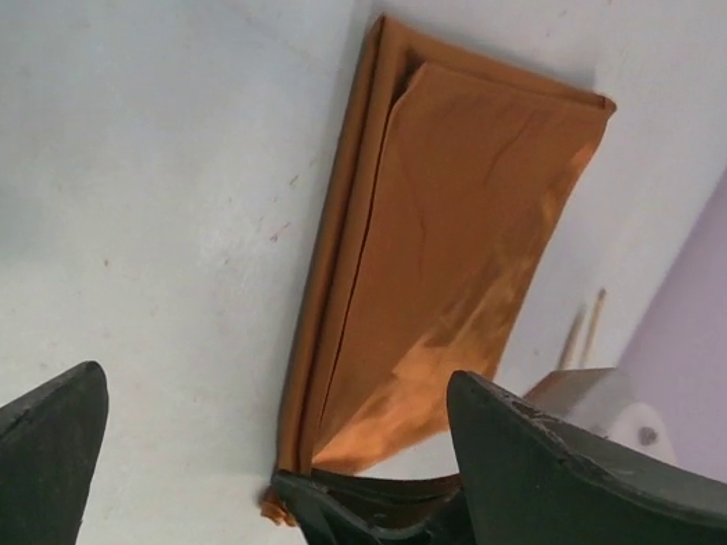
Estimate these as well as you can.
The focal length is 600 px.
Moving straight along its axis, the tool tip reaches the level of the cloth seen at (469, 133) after 16 centimeters.
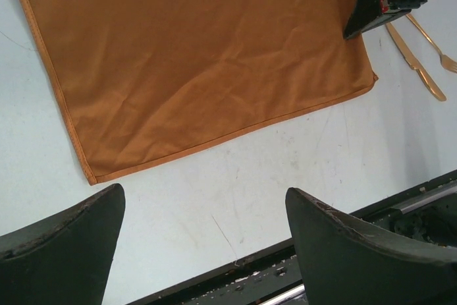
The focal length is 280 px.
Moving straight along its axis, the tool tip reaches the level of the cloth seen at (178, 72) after 23 centimeters.
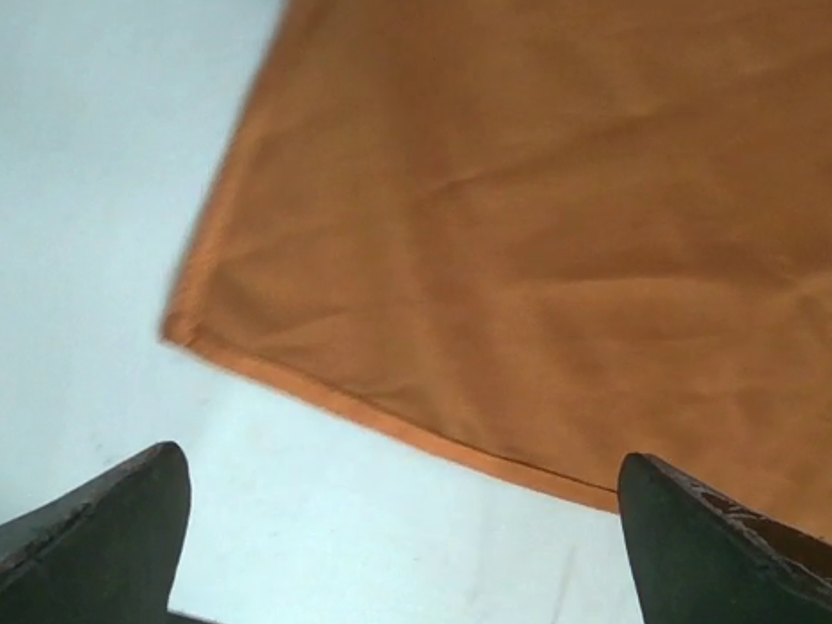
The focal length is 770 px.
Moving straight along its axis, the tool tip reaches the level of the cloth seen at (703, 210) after 13 centimeters.
